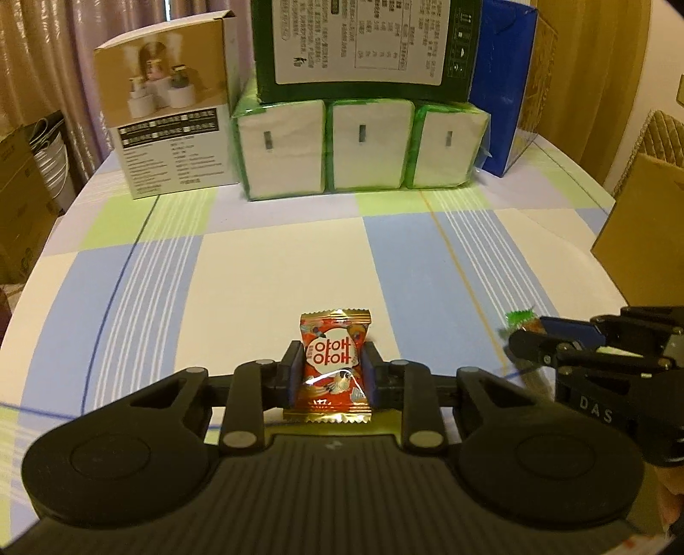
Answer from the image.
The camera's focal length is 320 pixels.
### From the camera's point of view, is the point at x=493, y=72 or the point at x=237, y=12 farther away?
The point at x=237, y=12.

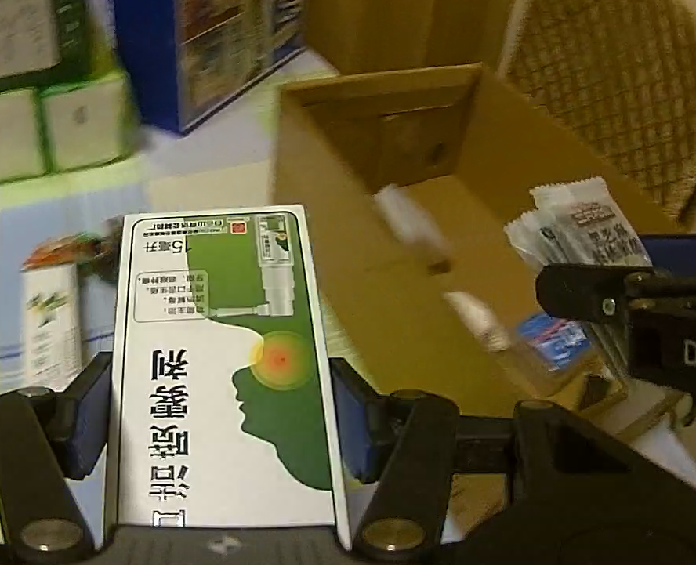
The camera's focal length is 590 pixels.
### From the camera's point of view, is the point at x=638, y=554 or the point at x=276, y=239 farther away?
The point at x=276, y=239.

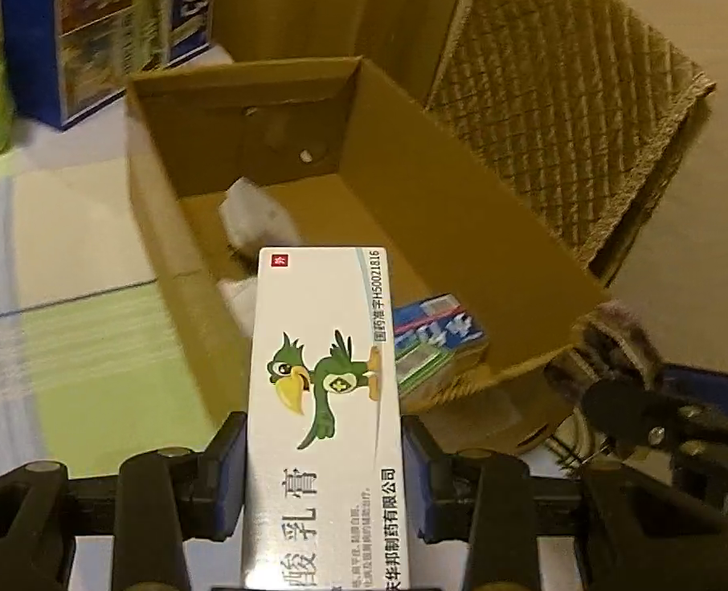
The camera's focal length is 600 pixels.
### From the camera's point of view, is the point at x=186, y=289 or the point at x=342, y=102 farther away?
The point at x=342, y=102.

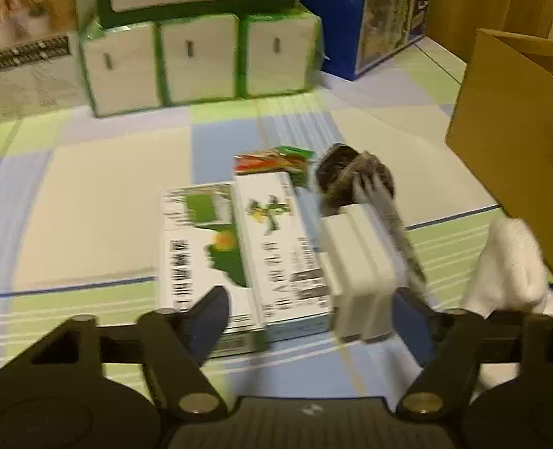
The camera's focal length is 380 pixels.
### From the camera's point of view, is the point at x=271, y=105 or the point at x=91, y=206 farther away?
The point at x=271, y=105.

